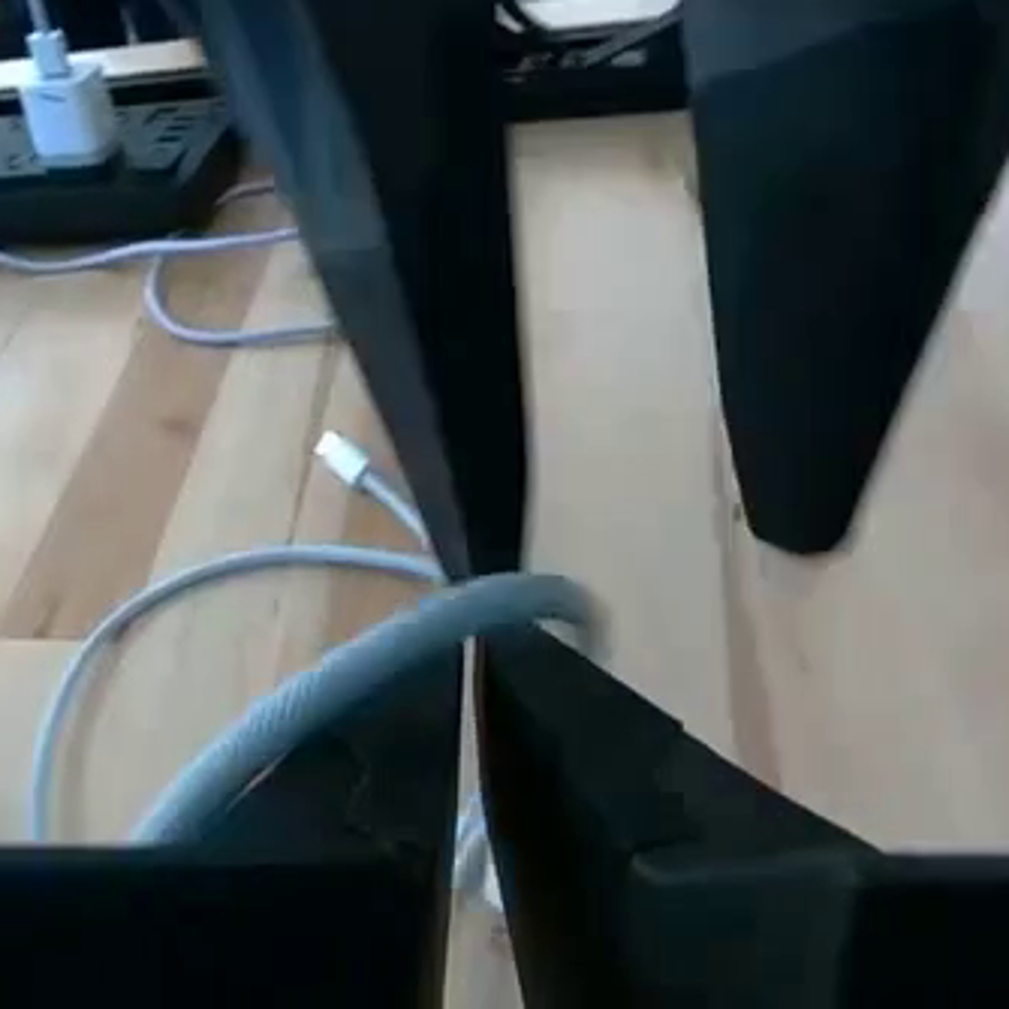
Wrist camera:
(1) Suppose you trimmed away the left half of the picture. Would most of the plug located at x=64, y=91 remain?
Solution: no
(2) Rotate the picture 90 degrees anticlockwise: which edge, top or bottom, is the plug now closer to?
Solution: bottom
